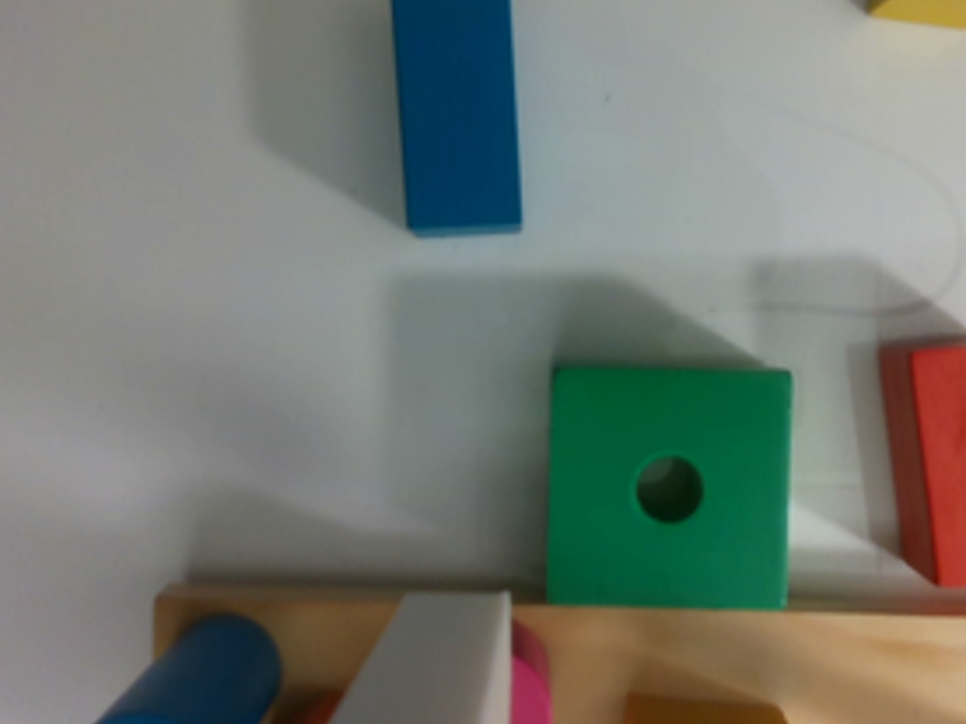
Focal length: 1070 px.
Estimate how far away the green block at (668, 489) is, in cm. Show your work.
Actual size ≈ 5.8 cm
Opposite edges: (666, 606), (672, 372)
Size in the image = √((672 - 666)² + (606 - 372)²) = 234 px
Distance = focal length × actual size / size in the image = 1070 × 5.8 / 234 = 26.5 cm
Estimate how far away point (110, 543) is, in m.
0.293
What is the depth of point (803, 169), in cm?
29.3
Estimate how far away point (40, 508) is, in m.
0.293
